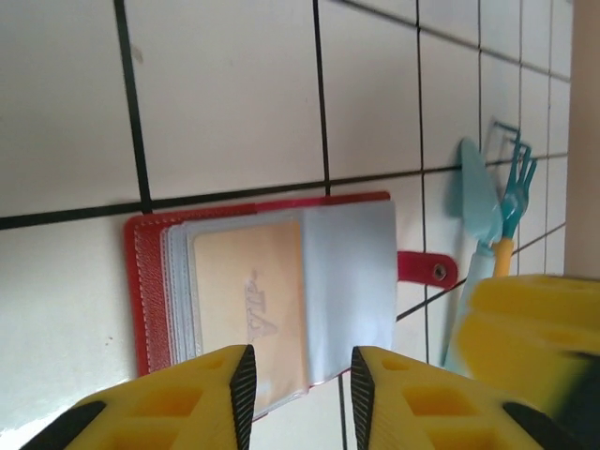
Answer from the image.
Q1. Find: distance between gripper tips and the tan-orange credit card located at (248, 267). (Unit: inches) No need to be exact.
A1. It's 3 in.

